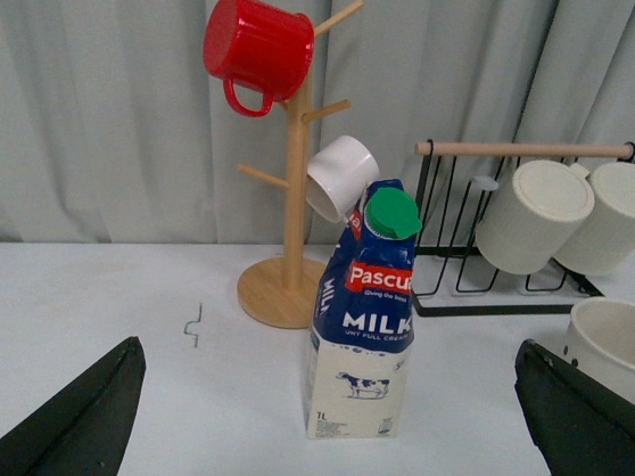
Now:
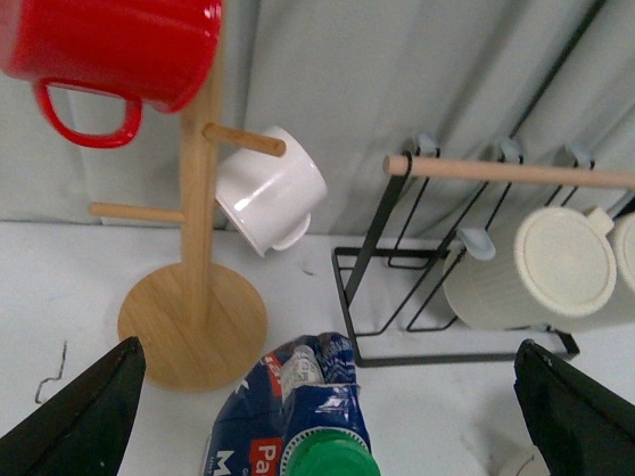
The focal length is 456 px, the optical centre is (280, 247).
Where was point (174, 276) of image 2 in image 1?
[274, 263]
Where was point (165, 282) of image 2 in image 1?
[268, 267]
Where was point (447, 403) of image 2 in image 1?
[498, 337]
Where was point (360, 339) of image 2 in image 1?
[419, 297]
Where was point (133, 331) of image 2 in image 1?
[249, 292]
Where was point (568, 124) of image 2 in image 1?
[551, 126]
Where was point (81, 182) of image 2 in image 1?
[210, 201]
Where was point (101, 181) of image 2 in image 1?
[224, 197]
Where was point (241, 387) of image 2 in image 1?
[335, 249]
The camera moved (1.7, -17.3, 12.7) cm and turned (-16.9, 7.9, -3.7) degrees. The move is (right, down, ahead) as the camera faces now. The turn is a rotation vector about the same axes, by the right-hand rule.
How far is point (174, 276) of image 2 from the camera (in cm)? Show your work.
Same point in image 1: (274, 263)
Lens distortion: small
With the camera's turn undone = (274, 263) rotated by (16.9, -7.9, 3.7) degrees = (212, 122)
Disparity in y = 122 - 276 = -154 px
Pixels from centre = 122 - 247 = -125 px
Depth = (focal length * move down - pixels from centre * move ahead) / disparity = (456 * (-17.3) - (-125) * 12.7) / (-154) = (-7888.8 - (-1587.5)) / (-154) = -6301.3 / (-154) = 40.9 cm
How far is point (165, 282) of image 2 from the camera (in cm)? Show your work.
Same point in image 1: (268, 267)
Lens distortion: small
With the camera's turn undone = (268, 267) rotated by (16.9, -7.9, 3.7) degrees = (206, 126)
Disparity in y = 126 - 282 = -156 px
Pixels from centre = 126 - 247 = -121 px
Depth = (focal length * move down - pixels from centre * move ahead) / disparity = (456 * (-17.3) - (-121) * 12.7) / (-156) = (-7888.8 - (-1536.7)) / (-156) = -6352.1 / (-156) = 40.7 cm
